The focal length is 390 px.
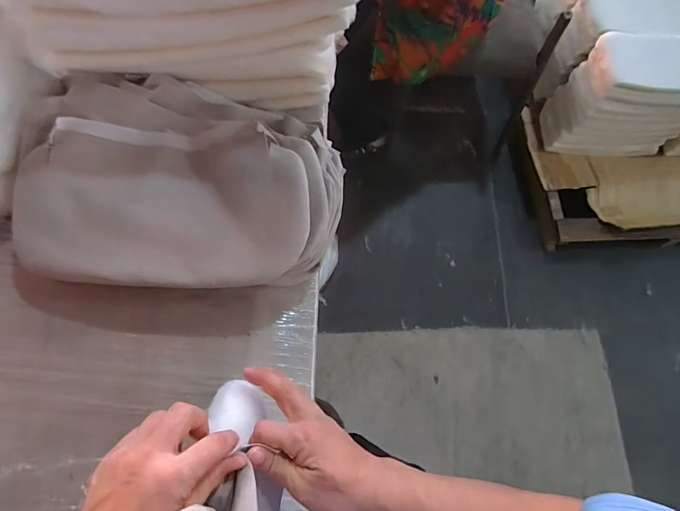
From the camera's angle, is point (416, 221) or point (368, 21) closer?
point (368, 21)

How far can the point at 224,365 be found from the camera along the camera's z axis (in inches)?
23.99

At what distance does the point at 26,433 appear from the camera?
0.567 metres

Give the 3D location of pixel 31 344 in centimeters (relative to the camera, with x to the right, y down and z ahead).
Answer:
(-48.2, 14.2, 61.6)

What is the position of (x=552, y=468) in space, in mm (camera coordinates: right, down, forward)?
(690, 692, 1213)

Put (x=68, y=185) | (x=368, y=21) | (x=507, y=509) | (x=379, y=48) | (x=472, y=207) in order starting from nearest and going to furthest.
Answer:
1. (x=507, y=509)
2. (x=68, y=185)
3. (x=379, y=48)
4. (x=368, y=21)
5. (x=472, y=207)

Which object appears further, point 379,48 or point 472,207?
point 472,207

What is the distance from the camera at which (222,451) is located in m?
0.334

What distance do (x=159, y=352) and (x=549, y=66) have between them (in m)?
1.544

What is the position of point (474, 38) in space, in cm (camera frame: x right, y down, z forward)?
(37.8, -60.1, 112.7)

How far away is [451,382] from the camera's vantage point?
4.333 ft

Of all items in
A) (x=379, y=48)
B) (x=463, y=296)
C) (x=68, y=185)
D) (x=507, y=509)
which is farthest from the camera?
(x=463, y=296)

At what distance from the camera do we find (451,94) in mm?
1550

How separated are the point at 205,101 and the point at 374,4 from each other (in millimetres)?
750

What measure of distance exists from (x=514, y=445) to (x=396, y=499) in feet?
3.638

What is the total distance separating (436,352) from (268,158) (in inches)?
39.39

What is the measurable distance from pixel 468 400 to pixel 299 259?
0.999 metres

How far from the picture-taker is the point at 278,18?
598 millimetres

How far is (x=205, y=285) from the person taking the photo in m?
0.582

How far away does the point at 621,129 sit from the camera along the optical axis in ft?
4.413

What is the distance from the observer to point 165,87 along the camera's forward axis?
675 mm

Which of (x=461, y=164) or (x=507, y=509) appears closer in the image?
(x=507, y=509)

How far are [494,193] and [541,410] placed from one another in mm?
814
